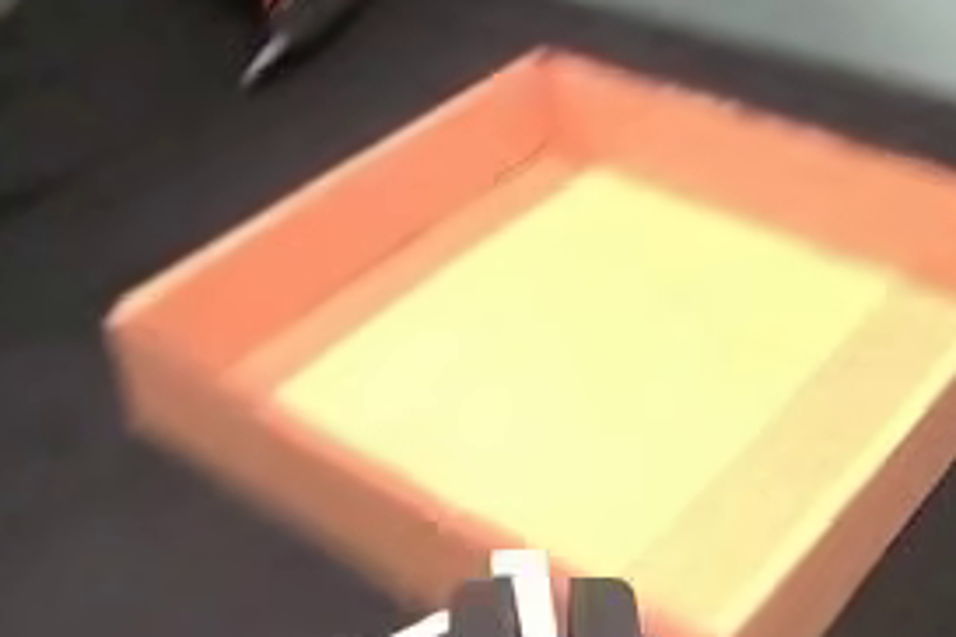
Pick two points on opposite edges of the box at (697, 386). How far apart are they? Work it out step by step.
True span ≈ 20.7 cm
Edge pixels: (283, 199), (928, 491)
Apparent span = √((928 - 283)² + (491 - 199)²) = 708 px
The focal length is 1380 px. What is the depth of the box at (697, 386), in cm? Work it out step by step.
Depth = focal length · true span / apparent span = 1380 · 20.7 / 708 = 40.3 cm
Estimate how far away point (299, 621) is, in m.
0.339
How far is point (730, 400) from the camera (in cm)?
40.1
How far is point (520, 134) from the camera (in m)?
0.517
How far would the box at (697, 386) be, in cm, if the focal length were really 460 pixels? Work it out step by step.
Depth = focal length · true span / apparent span = 460 · 20.7 / 708 = 13.4 cm
